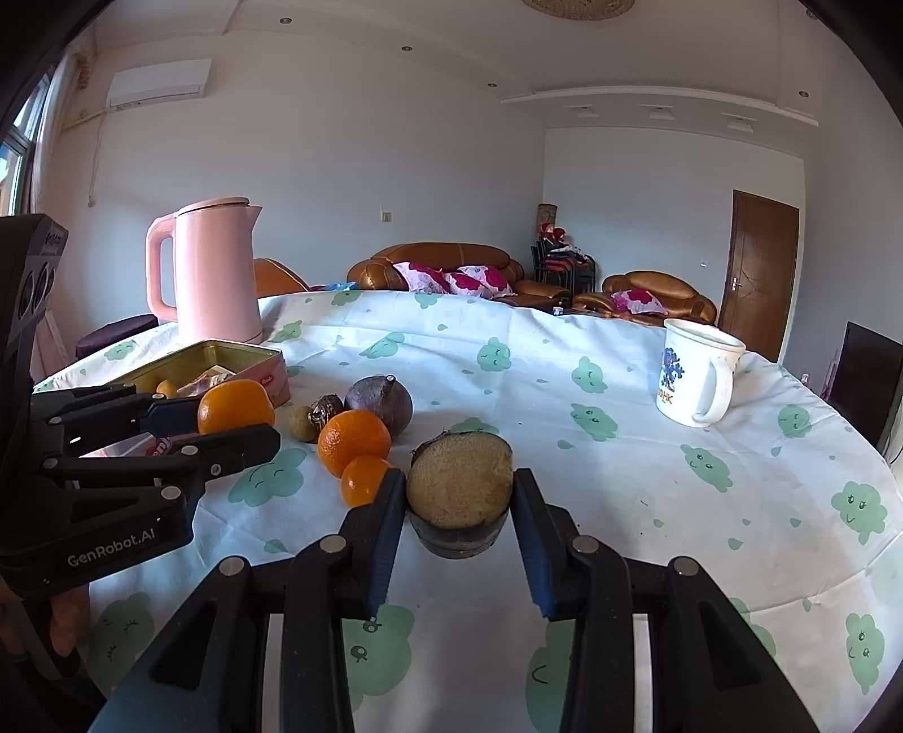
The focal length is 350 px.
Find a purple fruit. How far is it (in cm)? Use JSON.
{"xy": [384, 395], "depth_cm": 23.7}
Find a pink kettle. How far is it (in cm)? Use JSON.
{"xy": [211, 233], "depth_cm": 34.7}
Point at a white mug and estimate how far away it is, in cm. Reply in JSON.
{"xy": [700, 357], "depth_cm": 27.2}
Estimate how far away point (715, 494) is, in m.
0.202
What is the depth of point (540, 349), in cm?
43.2
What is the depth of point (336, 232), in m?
2.515
